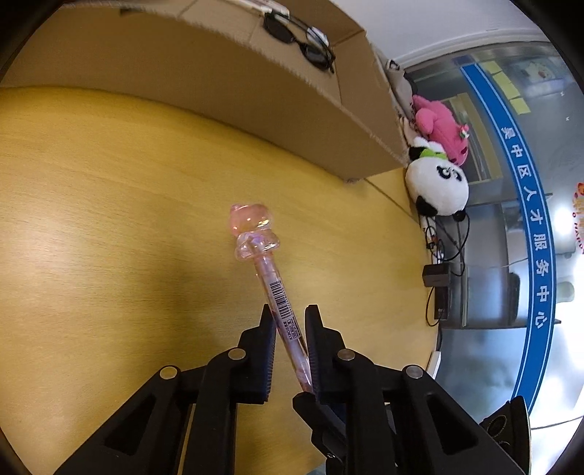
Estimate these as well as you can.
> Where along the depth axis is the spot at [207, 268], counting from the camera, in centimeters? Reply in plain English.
The spot at [207, 268] is at a depth of 14.3cm.
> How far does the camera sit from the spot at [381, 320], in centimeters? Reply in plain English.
In camera coordinates, the spot at [381, 320] has a depth of 29.8cm.
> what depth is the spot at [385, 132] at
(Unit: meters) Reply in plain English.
In camera coordinates, the spot at [385, 132] has a depth of 0.222m.
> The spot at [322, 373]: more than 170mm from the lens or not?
no
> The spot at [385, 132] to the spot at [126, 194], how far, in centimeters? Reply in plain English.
The distance of the spot at [385, 132] from the spot at [126, 194] is about 26.5cm.
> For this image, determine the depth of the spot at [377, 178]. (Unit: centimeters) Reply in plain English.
The estimated depth of the spot at [377, 178] from the camera is 33.3cm.
